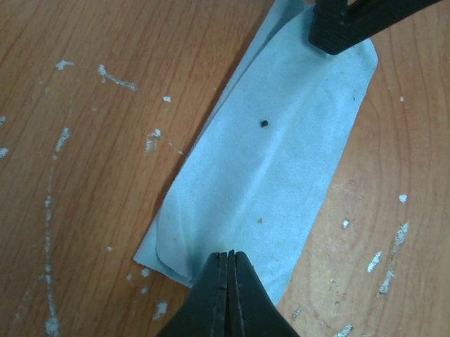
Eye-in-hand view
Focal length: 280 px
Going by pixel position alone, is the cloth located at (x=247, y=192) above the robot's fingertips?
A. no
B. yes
B
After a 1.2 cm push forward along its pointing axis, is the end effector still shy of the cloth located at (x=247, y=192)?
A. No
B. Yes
B
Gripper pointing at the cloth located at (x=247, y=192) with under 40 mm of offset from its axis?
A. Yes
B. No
A
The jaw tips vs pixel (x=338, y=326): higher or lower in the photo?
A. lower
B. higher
B
